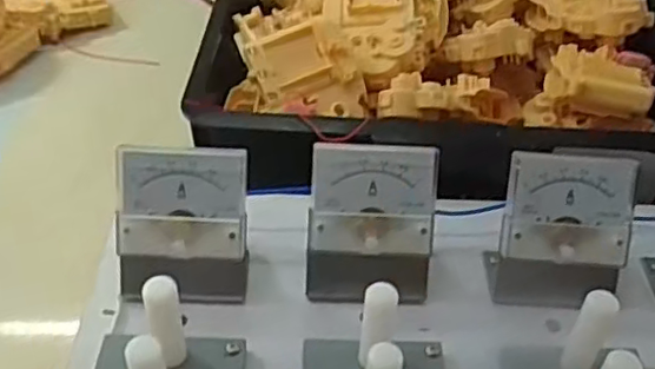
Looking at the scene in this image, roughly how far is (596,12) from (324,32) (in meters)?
0.209

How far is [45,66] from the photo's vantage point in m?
0.669

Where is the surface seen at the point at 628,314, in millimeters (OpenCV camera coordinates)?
(163, 70, 389)

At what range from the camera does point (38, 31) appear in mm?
677

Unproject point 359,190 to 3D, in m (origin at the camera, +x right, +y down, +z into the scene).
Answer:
(0.017, 0.003, 0.374)

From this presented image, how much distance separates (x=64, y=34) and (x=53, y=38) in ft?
0.049

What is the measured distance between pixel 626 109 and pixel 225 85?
275mm

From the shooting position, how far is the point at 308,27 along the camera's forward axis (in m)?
0.499

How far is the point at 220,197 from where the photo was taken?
1.205 feet

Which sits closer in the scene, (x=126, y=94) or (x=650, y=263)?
(x=650, y=263)

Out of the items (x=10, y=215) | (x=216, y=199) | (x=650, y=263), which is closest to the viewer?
(x=216, y=199)

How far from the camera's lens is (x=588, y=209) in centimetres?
37.6

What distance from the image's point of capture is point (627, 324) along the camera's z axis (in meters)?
0.385

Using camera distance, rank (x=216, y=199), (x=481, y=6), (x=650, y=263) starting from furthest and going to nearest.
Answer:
(x=481, y=6) → (x=650, y=263) → (x=216, y=199)

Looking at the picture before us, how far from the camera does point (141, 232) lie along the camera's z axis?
36.7 cm

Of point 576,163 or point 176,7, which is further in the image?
point 176,7

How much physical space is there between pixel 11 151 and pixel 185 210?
0.926 feet

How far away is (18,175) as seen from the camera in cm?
55.9

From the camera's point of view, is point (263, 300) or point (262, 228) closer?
point (263, 300)

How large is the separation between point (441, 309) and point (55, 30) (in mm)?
488

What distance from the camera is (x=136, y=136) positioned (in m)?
0.598

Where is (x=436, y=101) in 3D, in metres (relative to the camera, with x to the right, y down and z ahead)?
(0.074, -0.056, 0.491)

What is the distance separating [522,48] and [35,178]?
38.1cm
